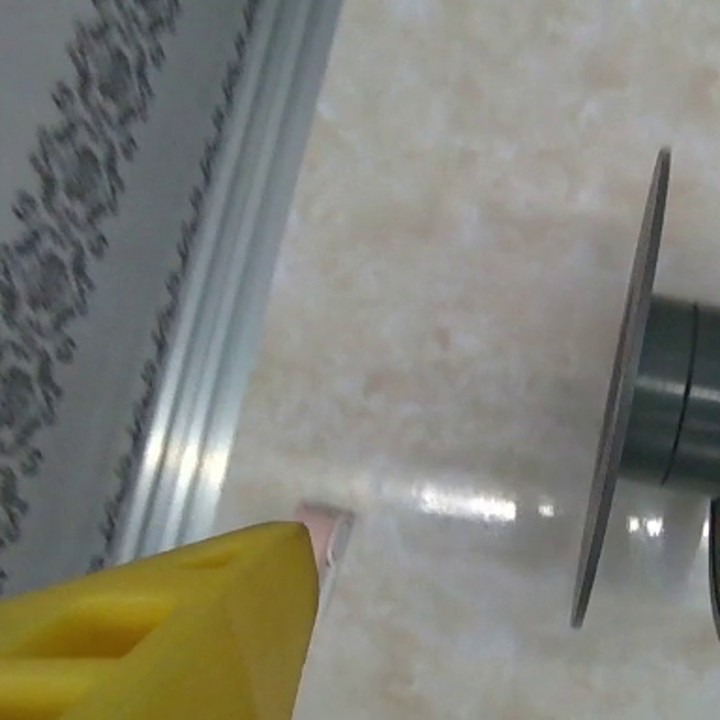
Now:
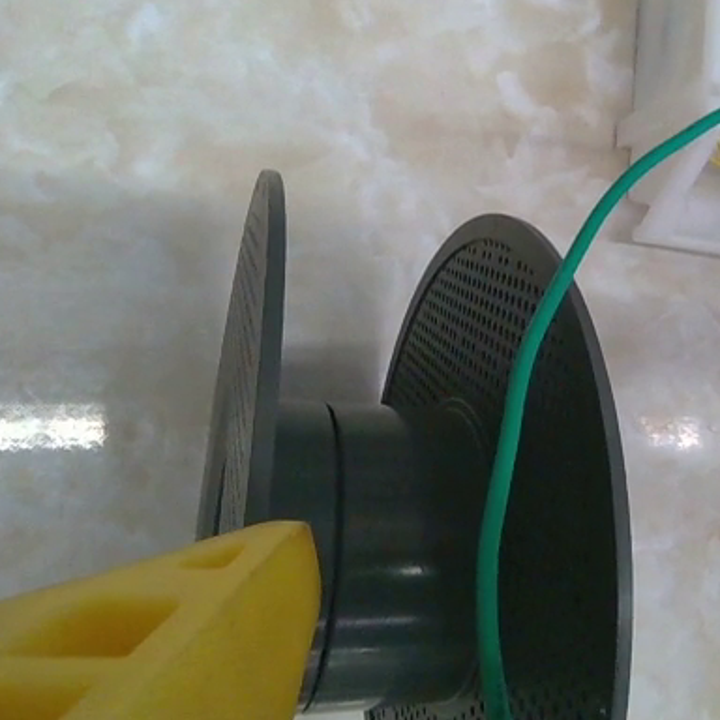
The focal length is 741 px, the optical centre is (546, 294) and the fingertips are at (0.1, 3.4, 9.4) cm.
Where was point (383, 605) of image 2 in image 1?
[719, 419]
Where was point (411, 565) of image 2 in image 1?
out of view
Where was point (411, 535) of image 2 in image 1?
out of view
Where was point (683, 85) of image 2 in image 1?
out of view
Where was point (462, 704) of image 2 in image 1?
out of view
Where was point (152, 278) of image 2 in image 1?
[584, 264]
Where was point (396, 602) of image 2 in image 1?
out of view
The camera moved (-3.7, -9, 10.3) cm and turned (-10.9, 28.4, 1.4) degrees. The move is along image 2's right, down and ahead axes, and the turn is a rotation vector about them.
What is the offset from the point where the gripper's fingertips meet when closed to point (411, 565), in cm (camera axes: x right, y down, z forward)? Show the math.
Match in image 1: out of view, so can't triangulate
Estimated depth ≈ 17.8 cm
Right of the camera = (x − centre x) × depth ÷ focal length = (411 − 546) × 17.8 ÷ 741 = -3.2 cm
Down from the camera = (y − centre y) × depth ÷ focal length = (565 − 294) × 17.8 ÷ 741 = 6.5 cm
Offset = (right, down, depth) − fingertips = (-3.2, 6.5, 17.8) − (0.1, 3.4, 9.4) = (-3.3, 3.1, 8.4) cm
Would the fingertips close on that exact spot? no
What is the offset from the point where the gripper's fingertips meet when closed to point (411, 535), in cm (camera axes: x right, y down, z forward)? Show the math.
Match in image 1: out of view, so can't triangulate
Estimated depth ≈ 18.0 cm
Right of the camera = (x − centre x) × depth ÷ focal length = (411 − 546) × 18.0 ÷ 741 = -3.3 cm
Down from the camera = (y − centre y) × depth ÷ focal length = (535 − 294) × 18.0 ÷ 741 = 5.9 cm
Offset = (right, down, depth) − fingertips = (-3.3, 5.9, 18.0) − (0.1, 3.4, 9.4) = (-3.4, 2.5, 8.6) cm
Would the fingertips close on that exact spot? no
